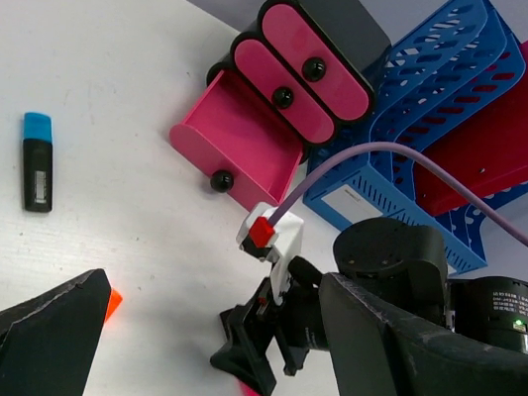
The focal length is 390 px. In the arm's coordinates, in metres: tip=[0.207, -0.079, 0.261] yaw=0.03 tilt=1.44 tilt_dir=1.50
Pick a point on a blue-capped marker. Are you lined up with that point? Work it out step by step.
Blue-capped marker: at (37, 135)
Going straight down, the gripper lands at: (44, 374)
Gap right in the image: about -0.062 m
Gap up in the image: about 0.218 m
Image right, in the arm's axes = (cos(yaw), sin(yaw)) = (cos(0.03), sin(0.03)) = (1.000, 0.030)
Image up, in the arm's axes = (-sin(yaw), cos(yaw)) = (-0.030, 1.000)
Move = gap right * image right + gap up * image up = -0.062 * (1.000, 0.030) + 0.218 * (-0.030, 1.000) = (-0.069, 0.216) m
Goal = tip + move = (0.207, -0.079) + (-0.069, 0.216) = (0.138, 0.137) m
Length of the move = sqrt((-0.069)^2 + 0.216^2) = 0.227 m
Lined up (within 0.02 m)? 0.227 >= 0.02, so no
